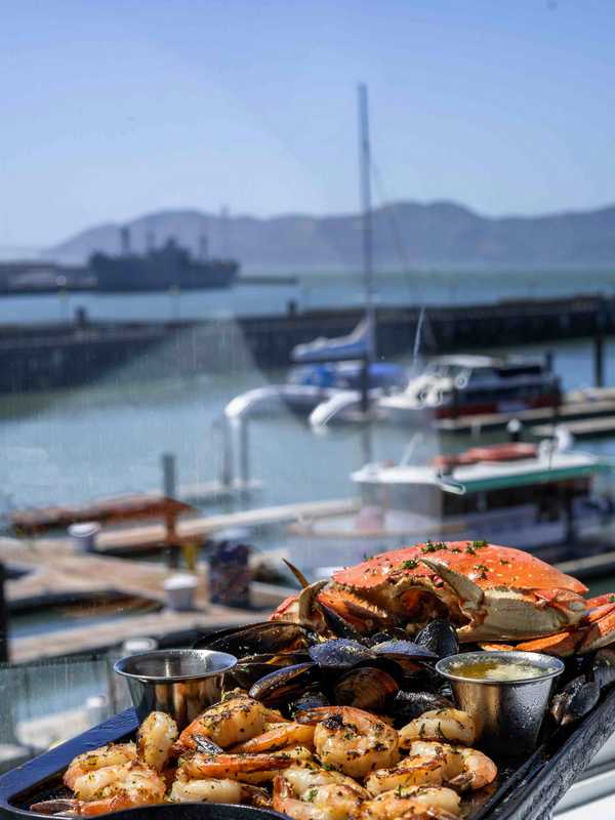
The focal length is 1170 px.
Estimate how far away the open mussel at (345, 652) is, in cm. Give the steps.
Edges: (308, 654), (373, 654)
Real span: about 11.9 cm
Span in pixels = 373 - 308 = 65 px
Depth = focal length * real span / span in pixels = 1170 * 11.9 / 65 = 214.2 cm
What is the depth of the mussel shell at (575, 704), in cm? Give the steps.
Edges: (554, 722), (595, 680)
Real span: about 11.0 cm
Span in pixels = sqrt((595 - 554)^2 + (722 - 680)^2) = 59 px
Depth = focal length * real span / span in pixels = 1170 * 11.0 / 59 = 218.1 cm
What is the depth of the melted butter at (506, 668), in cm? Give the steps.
Edges: (447, 669), (552, 669)
Real span: about 18.7 cm
Span in pixels = 552 - 447 = 105 px
Depth = focal length * real span / span in pixels = 1170 * 18.7 / 105 = 208.4 cm
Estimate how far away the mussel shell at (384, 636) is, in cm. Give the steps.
Edges: (365, 641), (405, 633)
Real span: about 8.3 cm
Span in pixels = sqrt((405 - 365)^2 + (641 - 633)^2) = 41 px
Depth = focal length * real span / span in pixels = 1170 * 8.3 / 41 = 236.9 cm
